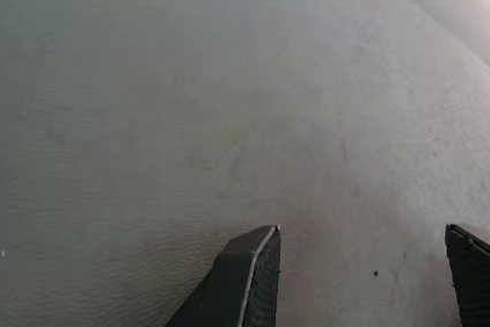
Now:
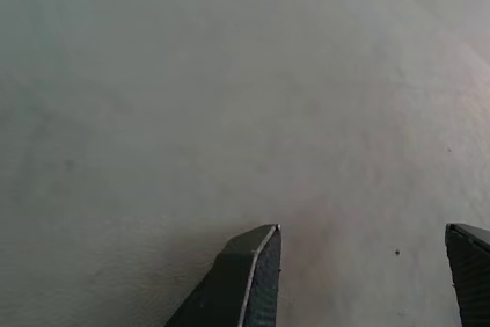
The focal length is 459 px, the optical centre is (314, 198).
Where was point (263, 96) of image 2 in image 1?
[244, 101]
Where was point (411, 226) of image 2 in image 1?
[403, 232]
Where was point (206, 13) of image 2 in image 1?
[181, 12]
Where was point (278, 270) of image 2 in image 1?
on the gripper
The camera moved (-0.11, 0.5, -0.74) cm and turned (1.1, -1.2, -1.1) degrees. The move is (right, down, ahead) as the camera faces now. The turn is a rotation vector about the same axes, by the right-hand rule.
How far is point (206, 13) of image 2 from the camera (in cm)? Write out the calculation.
Match in image 1: (181, 12)
Lens distortion: small
Without the rotation = (181, 12) rotated by (-1.1, 1.2, 1.1) degrees = (196, 21)
Parallax in x = 196 - 206 = -10 px
Pixels from centre = 196 - 314 = -118 px
Depth = (focal length * move right - pixels from centre * move ahead) / parallax = (459 * (-0.11) - (-118) * (-0.74)) / (-10) = (-50.49 - 87.32) / (-10) = -137.81 / (-10) = 13.8 cm
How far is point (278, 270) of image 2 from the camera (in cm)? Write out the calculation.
Match in image 1: it moves with the camera, so can't triangulate
Depth by eye: about 10.9 cm
